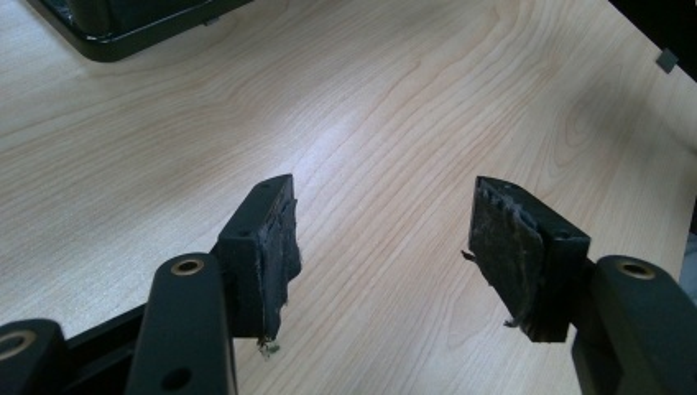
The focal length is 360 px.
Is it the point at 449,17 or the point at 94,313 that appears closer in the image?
the point at 94,313

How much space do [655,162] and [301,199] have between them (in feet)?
1.11

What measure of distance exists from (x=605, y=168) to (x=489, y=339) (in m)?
0.20

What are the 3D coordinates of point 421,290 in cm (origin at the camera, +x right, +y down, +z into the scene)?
(3.9, 5.0, 19.2)

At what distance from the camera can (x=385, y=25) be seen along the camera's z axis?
26.8 centimetres

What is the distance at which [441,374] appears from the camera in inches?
6.99

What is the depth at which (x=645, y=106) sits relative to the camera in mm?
362

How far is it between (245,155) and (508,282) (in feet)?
0.47

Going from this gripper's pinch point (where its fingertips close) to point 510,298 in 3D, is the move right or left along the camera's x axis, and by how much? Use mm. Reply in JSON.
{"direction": "right", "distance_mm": 30}

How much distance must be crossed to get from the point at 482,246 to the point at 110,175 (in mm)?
159

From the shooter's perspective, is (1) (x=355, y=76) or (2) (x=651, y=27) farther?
(2) (x=651, y=27)

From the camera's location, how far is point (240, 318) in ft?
0.24

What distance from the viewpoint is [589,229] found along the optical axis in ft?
0.85

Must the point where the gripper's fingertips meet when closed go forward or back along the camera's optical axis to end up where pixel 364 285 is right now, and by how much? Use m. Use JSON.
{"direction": "forward", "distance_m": 0.070}

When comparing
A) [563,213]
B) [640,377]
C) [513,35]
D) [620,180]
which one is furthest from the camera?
[513,35]

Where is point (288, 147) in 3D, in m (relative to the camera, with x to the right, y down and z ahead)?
(-0.033, -0.028, 0.198)

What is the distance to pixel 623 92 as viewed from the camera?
35.8cm

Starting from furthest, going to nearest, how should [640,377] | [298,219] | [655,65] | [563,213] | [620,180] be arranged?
[655,65]
[620,180]
[563,213]
[298,219]
[640,377]

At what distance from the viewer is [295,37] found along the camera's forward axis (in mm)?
232

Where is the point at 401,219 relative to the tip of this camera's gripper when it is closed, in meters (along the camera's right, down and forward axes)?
(0.021, 0.011, 0.093)

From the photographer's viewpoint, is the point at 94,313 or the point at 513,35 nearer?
the point at 94,313

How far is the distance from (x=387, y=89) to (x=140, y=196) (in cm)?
16.2

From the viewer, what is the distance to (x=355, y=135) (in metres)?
0.22

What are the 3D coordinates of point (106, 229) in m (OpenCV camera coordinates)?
(-0.103, 0.014, 0.151)

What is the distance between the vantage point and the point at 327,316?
16.9cm

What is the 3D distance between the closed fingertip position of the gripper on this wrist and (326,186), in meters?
0.09
